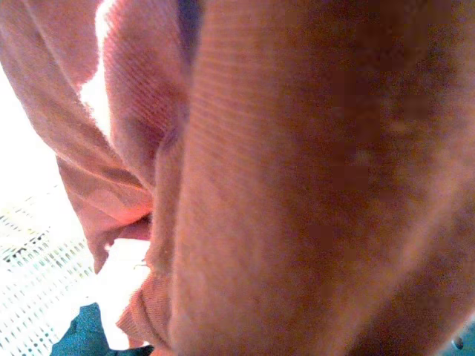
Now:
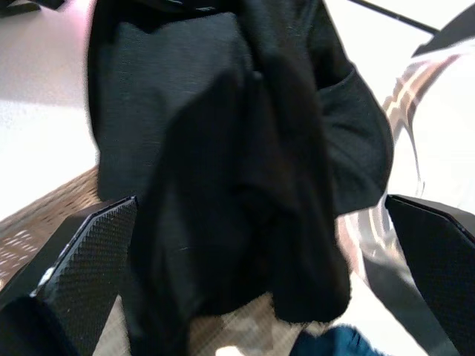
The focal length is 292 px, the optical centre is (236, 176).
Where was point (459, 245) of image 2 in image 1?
on the gripper
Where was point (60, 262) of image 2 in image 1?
on the gripper
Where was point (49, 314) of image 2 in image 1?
on the gripper
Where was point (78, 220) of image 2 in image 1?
on the gripper
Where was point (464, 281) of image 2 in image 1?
on the gripper
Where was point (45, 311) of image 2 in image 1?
on the gripper
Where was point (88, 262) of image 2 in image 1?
on the gripper
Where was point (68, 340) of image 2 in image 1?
on the gripper
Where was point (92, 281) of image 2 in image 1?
on the gripper
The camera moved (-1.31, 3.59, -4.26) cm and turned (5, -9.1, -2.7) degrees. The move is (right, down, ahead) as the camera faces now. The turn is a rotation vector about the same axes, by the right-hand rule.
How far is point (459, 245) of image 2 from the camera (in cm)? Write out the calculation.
Match in image 1: it moves with the camera, so can't triangulate
Estimated depth: about 7.1 cm
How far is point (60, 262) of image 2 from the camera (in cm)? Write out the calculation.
Match in image 1: it moves with the camera, so can't triangulate
Estimated depth: about 6.6 cm
